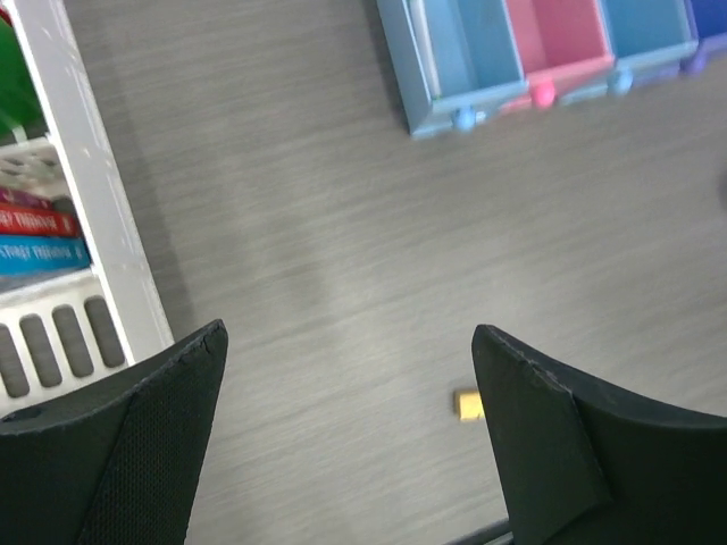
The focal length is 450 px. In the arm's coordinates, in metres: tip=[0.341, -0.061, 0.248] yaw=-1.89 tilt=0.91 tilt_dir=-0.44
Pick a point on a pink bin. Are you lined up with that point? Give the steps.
Pink bin: pixel (561, 39)
Spot straight below the gripper: (315, 303)
Offset right in the picture ≈ 0.205 m
Offset up in the picture ≈ 0.225 m
Picture right, in the arm's axes = (cos(yaw), sin(yaw)) = (cos(-1.89), sin(-1.89)) = (-0.314, -0.949)
Picture up, in the arm's axes = (-sin(yaw), cos(yaw)) = (0.949, -0.314)
Move = offset right × picture right + offset up × picture up = 0.205 × (-0.314, -0.949) + 0.225 × (0.949, -0.314) = (0.149, -0.265) m
Goal = tip + move = (0.341, -0.061) + (0.149, -0.265) = (0.490, -0.326) m
Length of the move = √(0.149² + (-0.265)²) = 0.304 m
Lined up (within 0.02 m)? 0.304 ≥ 0.02, so no
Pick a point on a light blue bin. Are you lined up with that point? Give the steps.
Light blue bin: pixel (458, 68)
Spot straight below the gripper: (315, 303)
Offset right in the picture ≈ 0.123 m
Offset up in the picture ≈ 0.207 m
Picture right, in the arm's axes = (cos(yaw), sin(yaw)) = (cos(-1.89), sin(-1.89)) = (-0.314, -0.949)
Picture up, in the arm's axes = (-sin(yaw), cos(yaw)) = (0.949, -0.314)
Move = offset right × picture right + offset up × picture up = 0.123 × (-0.314, -0.949) + 0.207 × (0.949, -0.314) = (0.158, -0.182) m
Goal = tip + move = (0.341, -0.061) + (0.158, -0.182) = (0.499, -0.243) m
Length of the move = √(0.158² + (-0.182)²) = 0.241 m
Lined up (within 0.02 m)? 0.241 ≥ 0.02, so no
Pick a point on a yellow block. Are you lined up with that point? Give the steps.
Yellow block: pixel (468, 402)
Spot straight below the gripper: (315, 303)
Offset right in the picture ≈ 0.133 m
Offset up in the picture ≈ -0.088 m
Picture right, in the arm's axes = (cos(yaw), sin(yaw)) = (cos(-1.89), sin(-1.89)) = (-0.314, -0.949)
Picture up, in the arm's axes = (-sin(yaw), cos(yaw)) = (0.949, -0.314)
Move = offset right × picture right + offset up × picture up = 0.133 × (-0.314, -0.949) + (-0.088) × (0.949, -0.314) = (-0.125, -0.099) m
Goal = tip + move = (0.341, -0.061) + (-0.125, -0.099) = (0.216, -0.160) m
Length of the move = √((-0.125)² + (-0.099)²) = 0.159 m
Lined up (within 0.02 m)? 0.159 ≥ 0.02, so no
